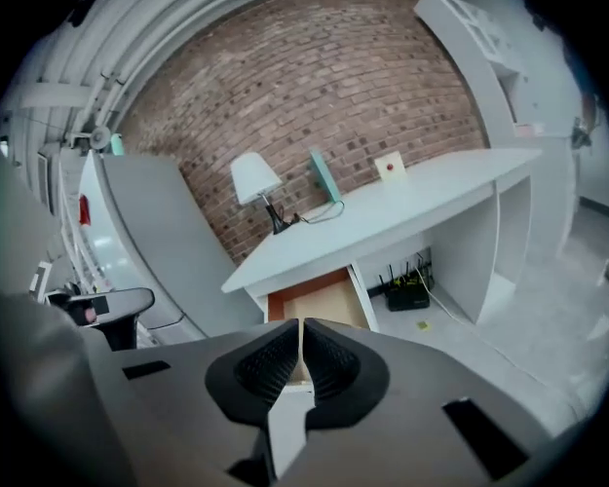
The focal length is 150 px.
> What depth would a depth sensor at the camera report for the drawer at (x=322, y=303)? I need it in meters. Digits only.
0.471
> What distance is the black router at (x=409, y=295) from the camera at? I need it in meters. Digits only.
0.769
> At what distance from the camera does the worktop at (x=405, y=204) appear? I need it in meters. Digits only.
0.281
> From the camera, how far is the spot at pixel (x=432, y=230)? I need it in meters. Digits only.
0.671
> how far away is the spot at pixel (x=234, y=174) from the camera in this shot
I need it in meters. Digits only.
0.536
